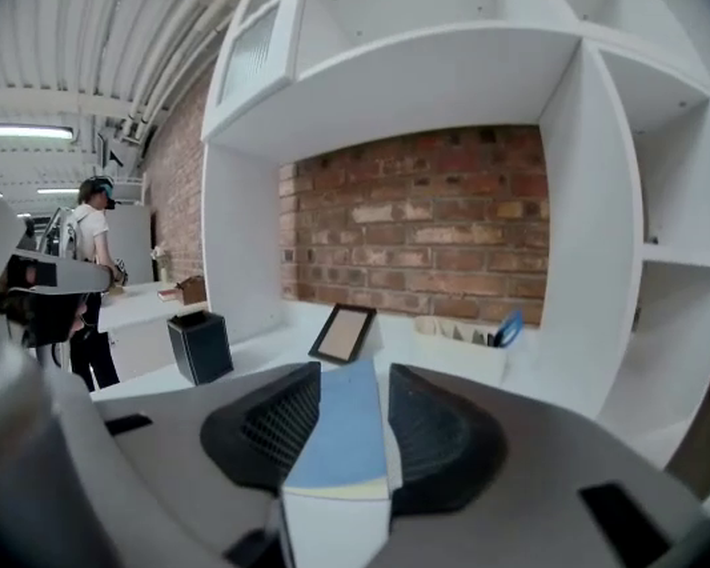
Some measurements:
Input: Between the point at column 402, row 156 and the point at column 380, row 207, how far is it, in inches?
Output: 5.7 inches.
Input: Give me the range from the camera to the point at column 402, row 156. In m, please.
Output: 0.442 meters.
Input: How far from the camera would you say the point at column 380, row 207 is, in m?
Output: 0.497 meters.
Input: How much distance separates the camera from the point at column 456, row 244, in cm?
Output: 43.3 centimeters.
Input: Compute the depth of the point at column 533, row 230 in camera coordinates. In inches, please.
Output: 13.7 inches.
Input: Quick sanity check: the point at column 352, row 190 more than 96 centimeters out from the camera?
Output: No.
